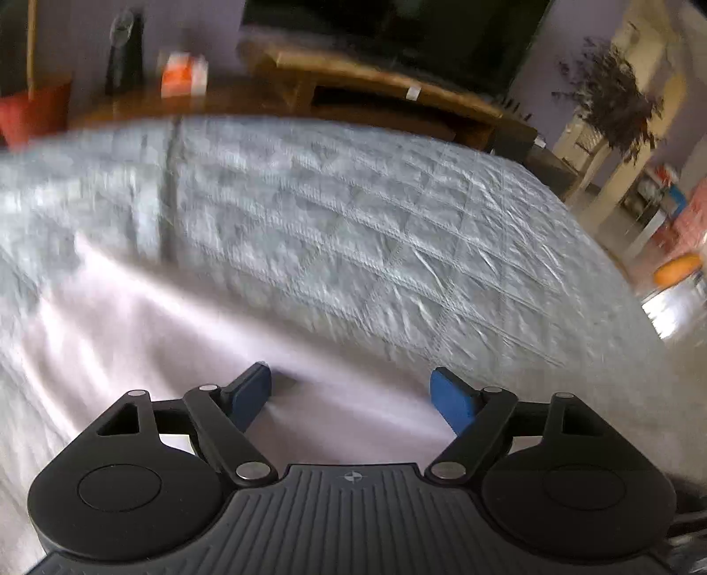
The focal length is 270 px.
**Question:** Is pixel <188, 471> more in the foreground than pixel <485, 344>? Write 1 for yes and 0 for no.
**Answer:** 1

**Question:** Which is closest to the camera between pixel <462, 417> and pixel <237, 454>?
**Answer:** pixel <237, 454>

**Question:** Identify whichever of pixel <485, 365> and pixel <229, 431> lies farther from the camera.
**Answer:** pixel <485, 365>

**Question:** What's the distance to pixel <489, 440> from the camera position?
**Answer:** about 6.1 centimetres

